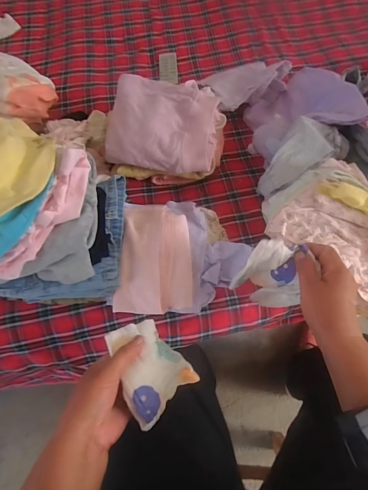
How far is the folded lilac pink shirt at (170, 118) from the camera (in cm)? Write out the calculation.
Endpoints: (109, 113), (222, 113)
True size: about 19.8 cm
Size in pixels = 222 - 109 = 113 px
Focal length: about 310 px
Depth = focal length * true size / size in pixels = 310 * 19.8 / 113 = 54.3 cm
